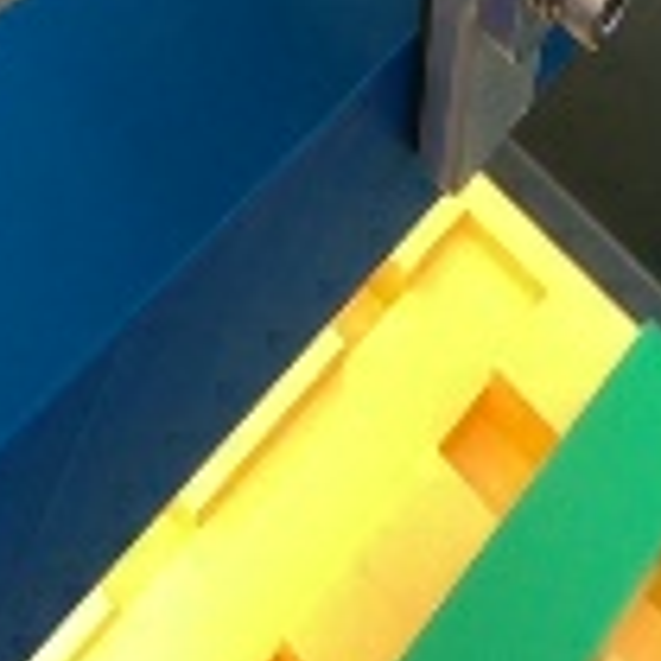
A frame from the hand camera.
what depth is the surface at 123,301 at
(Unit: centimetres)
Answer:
11.0 cm
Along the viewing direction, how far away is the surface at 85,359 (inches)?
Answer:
4.2 in
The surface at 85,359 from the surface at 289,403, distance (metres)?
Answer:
0.232 m
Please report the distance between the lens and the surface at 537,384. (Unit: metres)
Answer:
0.346 m
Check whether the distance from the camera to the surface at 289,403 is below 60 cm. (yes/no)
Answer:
yes
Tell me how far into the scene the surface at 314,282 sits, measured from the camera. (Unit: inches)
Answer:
5.6 in
